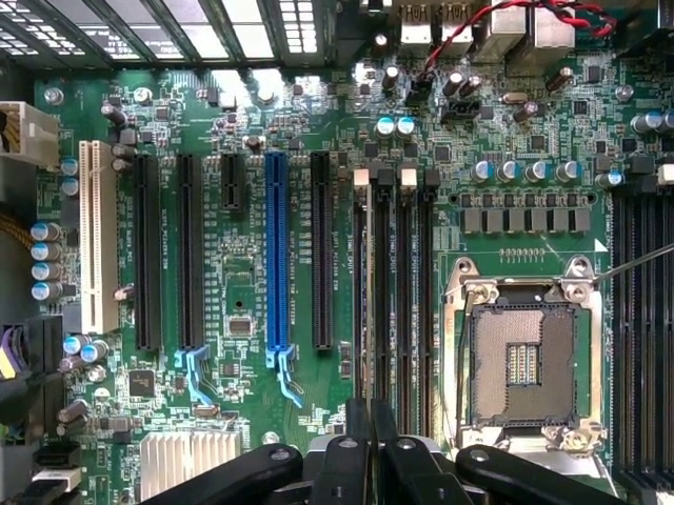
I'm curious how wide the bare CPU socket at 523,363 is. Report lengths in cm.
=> About 5 centimetres.
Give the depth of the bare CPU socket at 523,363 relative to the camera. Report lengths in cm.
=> About 20 centimetres.
